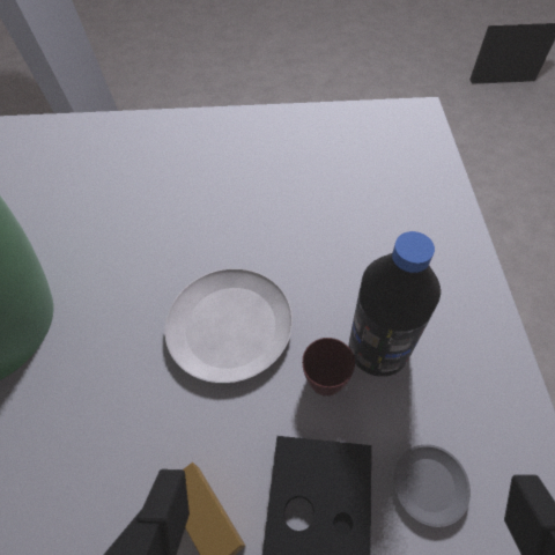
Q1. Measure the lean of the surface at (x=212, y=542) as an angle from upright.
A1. around 90°

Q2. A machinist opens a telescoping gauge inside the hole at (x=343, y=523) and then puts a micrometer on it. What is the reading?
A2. around 2 centimetres

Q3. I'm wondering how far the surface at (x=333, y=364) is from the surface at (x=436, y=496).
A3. around 16 centimetres

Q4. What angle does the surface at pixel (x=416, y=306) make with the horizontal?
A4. around 60°

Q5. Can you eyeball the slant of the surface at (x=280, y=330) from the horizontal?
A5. around 28°

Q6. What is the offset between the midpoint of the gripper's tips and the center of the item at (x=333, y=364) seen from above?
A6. around 15 centimetres

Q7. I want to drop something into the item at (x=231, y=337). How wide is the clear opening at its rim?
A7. around 14 centimetres

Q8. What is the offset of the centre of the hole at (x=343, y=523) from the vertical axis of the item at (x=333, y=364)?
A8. around 14 centimetres

